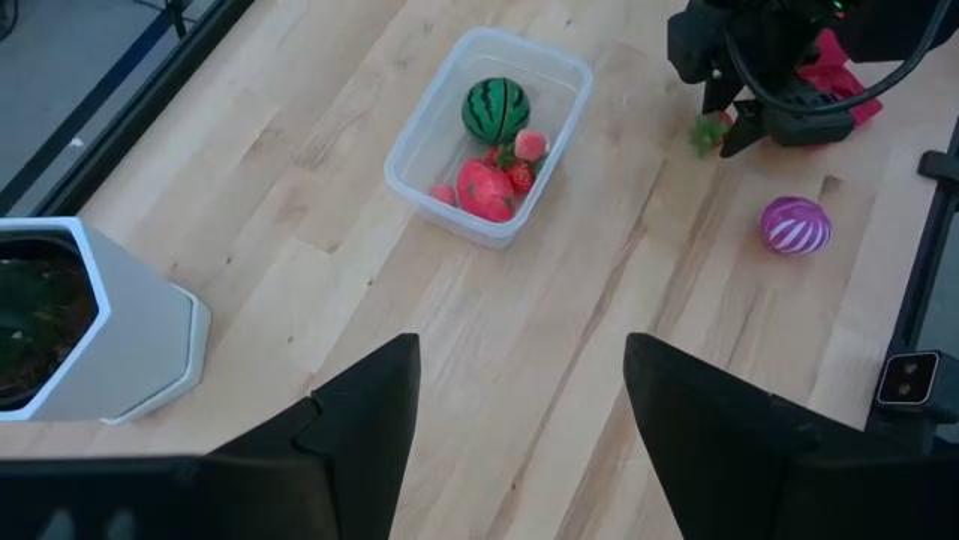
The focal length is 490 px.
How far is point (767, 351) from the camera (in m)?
0.406
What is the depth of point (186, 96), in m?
0.506
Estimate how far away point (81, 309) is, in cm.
32.0
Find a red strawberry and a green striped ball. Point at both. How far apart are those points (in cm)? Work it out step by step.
Red strawberry: pixel (520, 171), depth ≈ 43.0 cm
Green striped ball: pixel (498, 102), depth ≈ 42.0 cm
Gap across the image ≈ 6.1 cm
Depth gap = 43.0 − 42.0 = 1.0 cm
Distance = √(gap across the image² + depth gap²) = √(6.1² + 1.0²) = 6.2 cm
